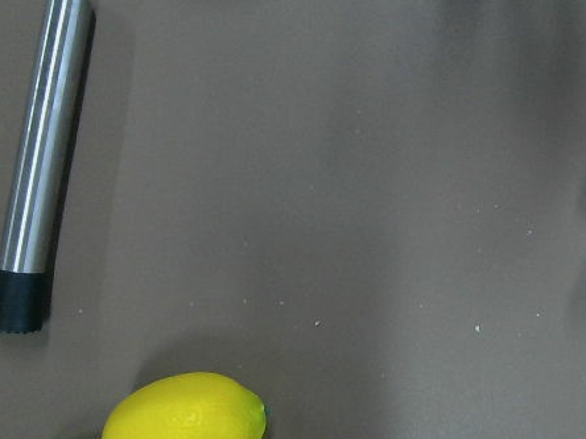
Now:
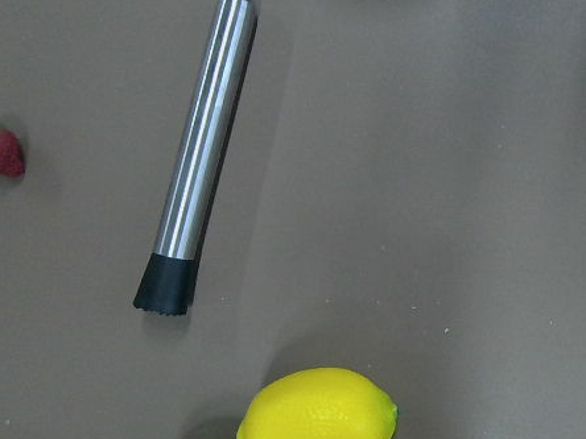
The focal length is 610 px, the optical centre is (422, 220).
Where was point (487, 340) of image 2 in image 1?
[359, 329]
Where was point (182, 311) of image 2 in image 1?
[36, 328]
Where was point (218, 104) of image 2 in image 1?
[56, 107]
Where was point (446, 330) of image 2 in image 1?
[317, 322]
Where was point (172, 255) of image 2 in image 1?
[17, 269]
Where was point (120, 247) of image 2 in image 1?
out of view
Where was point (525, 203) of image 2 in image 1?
[387, 187]
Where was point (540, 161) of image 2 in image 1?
[399, 144]
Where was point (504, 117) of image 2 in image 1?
[360, 102]
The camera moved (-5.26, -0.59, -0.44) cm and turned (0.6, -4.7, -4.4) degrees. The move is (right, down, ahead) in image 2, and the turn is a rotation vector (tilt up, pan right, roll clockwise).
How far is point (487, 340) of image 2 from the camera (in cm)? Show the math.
Same point in image 1: (359, 329)
Lens distortion: small
With the camera's turn undone = (359, 329) rotated by (-0.6, 4.7, 4.4) degrees = (401, 332)
Disparity in x = 401 − 487 = -86 px
Pixels from centre = 401 − 422 = -21 px
Depth = (focal length × move right − pixels from centre × move ahead) ÷ disparity = (610 × (-5.26) − (-21) × (-0.44)) ÷ (-86) = (-3208.6 − 9.24) ÷ (-86) = -3217.84 ÷ (-86) = 37.4 cm
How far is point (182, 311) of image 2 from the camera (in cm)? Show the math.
Same point in image 1: (36, 328)
Lens distortion: small
With the camera's turn undone = (36, 328) rotated by (-0.6, 4.7, 4.4) degrees = (95, 303)
Disparity in x = 95 − 182 = -87 px
Pixels from centre = 95 − 422 = -327 px
Depth = (focal length × move right − pixels from centre × move ahead) ÷ disparity = (610 × (-5.26) − (-327) × (-0.44)) ÷ (-87) = (-3208.6 − 143.88) ÷ (-87) = -3352.48 ÷ (-87) = 38.5 cm
